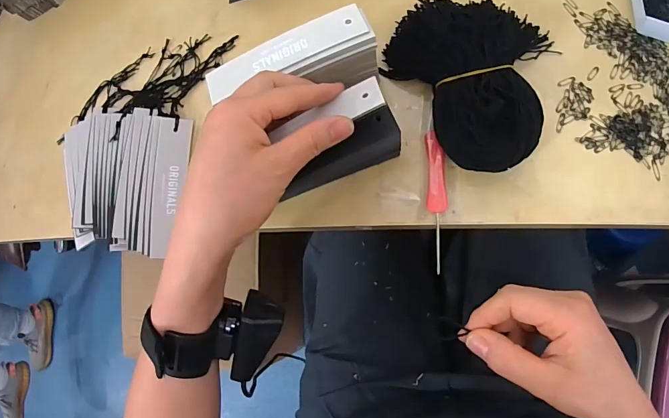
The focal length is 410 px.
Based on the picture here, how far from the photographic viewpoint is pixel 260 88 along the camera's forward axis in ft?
0.840

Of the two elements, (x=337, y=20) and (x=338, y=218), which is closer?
(x=337, y=20)

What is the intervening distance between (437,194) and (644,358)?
1.698 feet

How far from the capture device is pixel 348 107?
0.876 ft

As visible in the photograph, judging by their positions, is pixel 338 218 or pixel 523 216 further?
pixel 338 218

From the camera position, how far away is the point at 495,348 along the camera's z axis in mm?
221

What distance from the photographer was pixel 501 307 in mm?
227

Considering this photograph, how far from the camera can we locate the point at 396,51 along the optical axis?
327 mm

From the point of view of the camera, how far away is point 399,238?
20.52 inches

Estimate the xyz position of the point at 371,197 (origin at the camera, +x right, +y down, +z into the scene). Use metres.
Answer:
(0.028, -0.009, 0.317)

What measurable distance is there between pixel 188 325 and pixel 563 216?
0.275m

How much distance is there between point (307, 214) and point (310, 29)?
0.473 ft

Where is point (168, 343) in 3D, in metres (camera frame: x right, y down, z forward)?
(-0.106, 0.080, 0.232)

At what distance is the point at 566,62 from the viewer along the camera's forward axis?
0.299 meters

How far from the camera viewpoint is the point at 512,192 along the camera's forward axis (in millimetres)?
293

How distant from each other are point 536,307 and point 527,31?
24.0 centimetres

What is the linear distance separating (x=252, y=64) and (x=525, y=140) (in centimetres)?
20.6

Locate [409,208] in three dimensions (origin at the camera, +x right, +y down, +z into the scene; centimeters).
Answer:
(5.6, -0.1, 30.8)

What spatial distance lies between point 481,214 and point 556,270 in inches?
6.25

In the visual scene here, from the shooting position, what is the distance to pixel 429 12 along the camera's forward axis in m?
0.308
